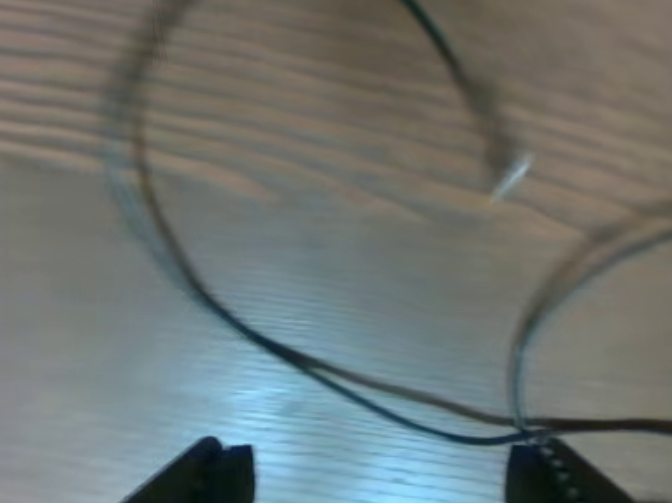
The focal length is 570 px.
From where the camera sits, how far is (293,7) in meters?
0.285

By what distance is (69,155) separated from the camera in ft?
0.962

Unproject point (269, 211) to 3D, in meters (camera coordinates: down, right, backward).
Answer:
(-0.020, -0.033, -0.295)

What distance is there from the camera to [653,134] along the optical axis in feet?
0.948

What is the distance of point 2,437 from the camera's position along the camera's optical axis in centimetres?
30.7

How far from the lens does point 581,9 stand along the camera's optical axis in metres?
0.284

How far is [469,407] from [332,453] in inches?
3.08

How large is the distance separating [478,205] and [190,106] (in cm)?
15.3

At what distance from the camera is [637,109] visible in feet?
0.944

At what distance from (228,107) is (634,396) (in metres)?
0.267

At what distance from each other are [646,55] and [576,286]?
126 mm

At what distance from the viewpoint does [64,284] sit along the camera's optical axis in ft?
0.981

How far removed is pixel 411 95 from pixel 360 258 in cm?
8.7

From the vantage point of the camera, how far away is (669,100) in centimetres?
28.7

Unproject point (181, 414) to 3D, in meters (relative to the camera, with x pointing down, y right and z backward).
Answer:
(0.086, -0.081, -0.305)

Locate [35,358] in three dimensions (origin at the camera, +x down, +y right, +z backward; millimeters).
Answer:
(55, -153, -303)

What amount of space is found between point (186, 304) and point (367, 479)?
0.135 metres

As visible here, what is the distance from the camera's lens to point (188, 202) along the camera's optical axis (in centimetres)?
29.5
